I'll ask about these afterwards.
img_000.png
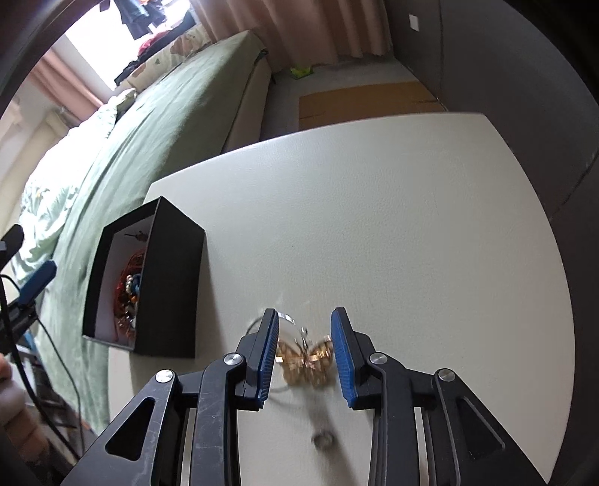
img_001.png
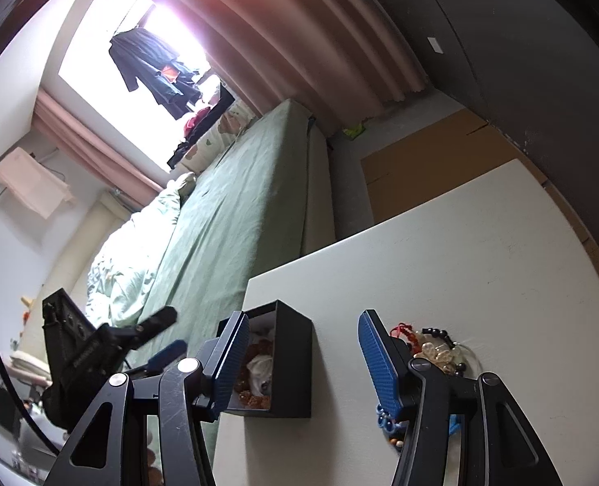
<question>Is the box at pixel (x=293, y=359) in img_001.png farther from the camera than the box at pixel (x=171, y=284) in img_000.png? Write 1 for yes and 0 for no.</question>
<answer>1</answer>
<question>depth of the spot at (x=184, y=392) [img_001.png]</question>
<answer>6.0 cm.</answer>
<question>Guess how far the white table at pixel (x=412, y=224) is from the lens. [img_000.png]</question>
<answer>13.8 cm.</answer>
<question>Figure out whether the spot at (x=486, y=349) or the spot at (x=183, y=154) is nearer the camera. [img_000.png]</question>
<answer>The spot at (x=486, y=349).</answer>
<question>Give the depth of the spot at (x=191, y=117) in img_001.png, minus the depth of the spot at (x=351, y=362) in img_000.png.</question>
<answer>185.6 cm.</answer>
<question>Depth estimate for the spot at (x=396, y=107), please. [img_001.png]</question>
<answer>134.8 cm.</answer>
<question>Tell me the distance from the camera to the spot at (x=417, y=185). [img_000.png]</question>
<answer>14.6 cm.</answer>
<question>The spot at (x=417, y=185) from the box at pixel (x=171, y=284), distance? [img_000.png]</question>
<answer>19.5 cm.</answer>
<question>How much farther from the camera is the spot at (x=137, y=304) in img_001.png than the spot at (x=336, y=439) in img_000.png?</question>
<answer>74.1 cm.</answer>
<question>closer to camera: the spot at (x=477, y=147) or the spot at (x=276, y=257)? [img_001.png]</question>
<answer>The spot at (x=276, y=257).</answer>
